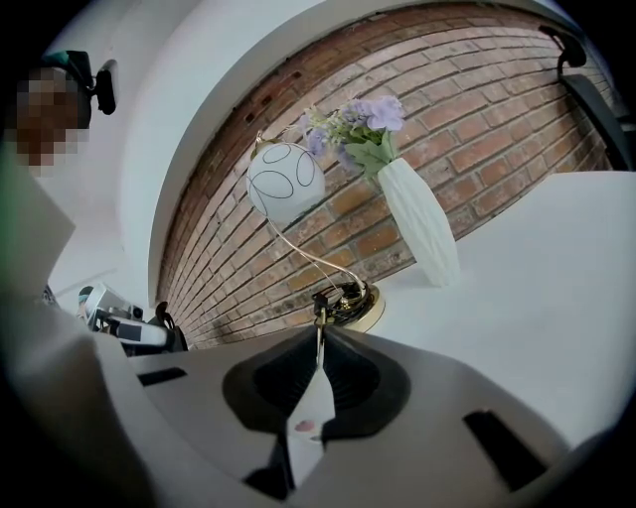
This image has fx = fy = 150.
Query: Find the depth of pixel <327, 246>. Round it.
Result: approximately 0.40 m
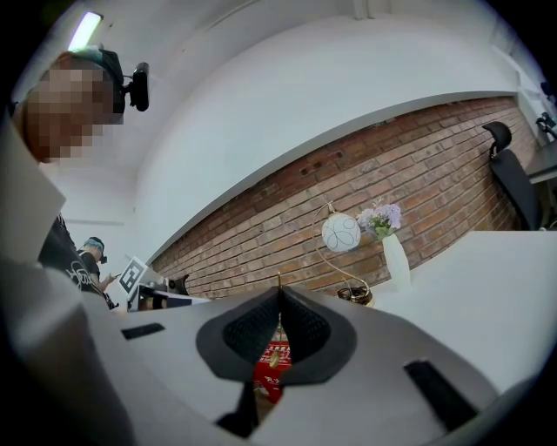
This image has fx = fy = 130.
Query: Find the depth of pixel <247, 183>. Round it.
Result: approximately 0.67 m
